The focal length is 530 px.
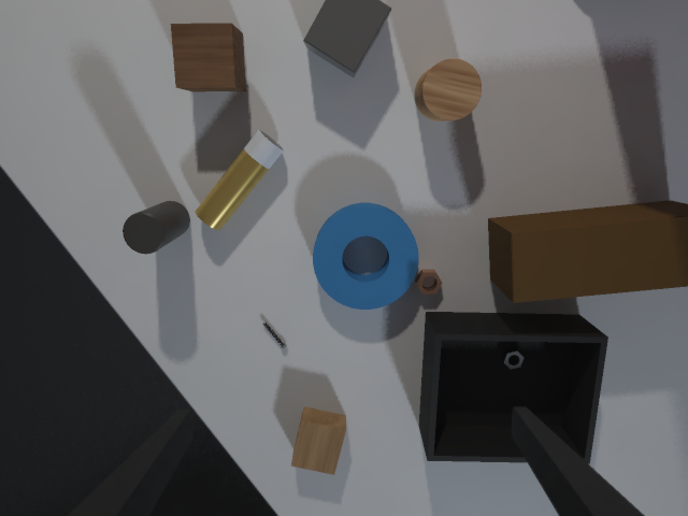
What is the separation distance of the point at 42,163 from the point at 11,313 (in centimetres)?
105.8

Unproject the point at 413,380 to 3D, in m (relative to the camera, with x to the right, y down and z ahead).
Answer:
(0.052, 0.092, 0.400)

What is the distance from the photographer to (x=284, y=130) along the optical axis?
1.173 ft

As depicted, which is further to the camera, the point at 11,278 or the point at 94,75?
the point at 11,278

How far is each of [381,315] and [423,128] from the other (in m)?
0.135

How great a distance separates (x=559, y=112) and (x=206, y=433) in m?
1.192

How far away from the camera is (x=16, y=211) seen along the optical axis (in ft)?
3.868

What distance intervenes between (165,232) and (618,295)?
0.316 metres

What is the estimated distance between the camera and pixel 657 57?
1.136 feet

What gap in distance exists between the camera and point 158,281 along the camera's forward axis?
38.3cm

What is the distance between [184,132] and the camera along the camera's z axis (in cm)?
35.8

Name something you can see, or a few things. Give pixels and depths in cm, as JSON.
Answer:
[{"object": "cylinder", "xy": [156, 227], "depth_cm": 31.8}, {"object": "nut", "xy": [433, 287], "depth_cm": 37.7}, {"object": "bolt", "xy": [275, 337], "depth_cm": 38.9}, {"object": "battery", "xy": [239, 181], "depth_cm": 34.5}, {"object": "block", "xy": [346, 31], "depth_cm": 31.2}, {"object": "tray", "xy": [498, 387], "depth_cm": 39.8}]

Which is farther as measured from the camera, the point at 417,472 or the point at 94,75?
the point at 417,472

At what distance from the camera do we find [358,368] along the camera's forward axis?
398mm

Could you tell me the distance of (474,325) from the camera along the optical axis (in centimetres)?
36.2

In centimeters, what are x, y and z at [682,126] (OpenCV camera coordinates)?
(22.7, -8.8, 35.6)

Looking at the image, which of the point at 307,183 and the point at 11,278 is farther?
the point at 11,278

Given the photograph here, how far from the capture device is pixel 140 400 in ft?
4.222
